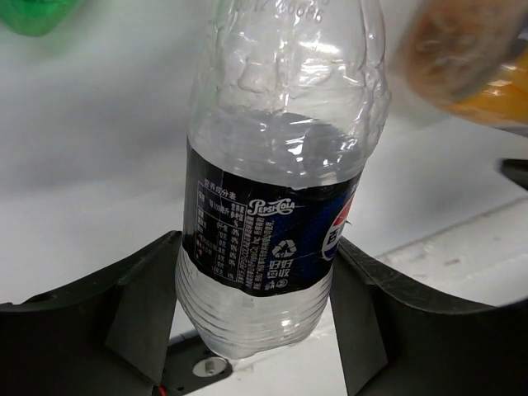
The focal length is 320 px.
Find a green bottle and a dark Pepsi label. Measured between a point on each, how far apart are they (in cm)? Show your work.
Green bottle: at (28, 16), depth ≈ 9.8 cm
Dark Pepsi label: at (265, 239), depth ≈ 10.1 cm
Gap across the image ≈ 10.0 cm
Depth gap = 10.1 - 9.8 = 0.3 cm
Total distance = √(gap across the image² + depth gap²) = √(10.0² + 0.3²) = 10.0 cm
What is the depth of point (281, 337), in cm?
12.1
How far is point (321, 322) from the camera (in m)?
0.319
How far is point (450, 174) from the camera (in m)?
0.245
